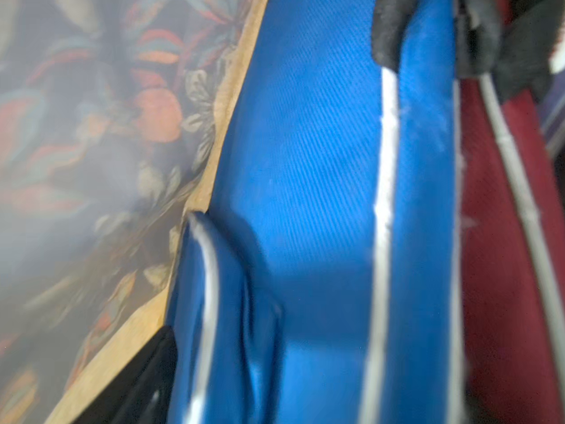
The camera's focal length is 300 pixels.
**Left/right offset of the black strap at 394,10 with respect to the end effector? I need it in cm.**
2.6 centimetres to the right.

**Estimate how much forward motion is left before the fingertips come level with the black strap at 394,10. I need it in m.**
0.027 metres.

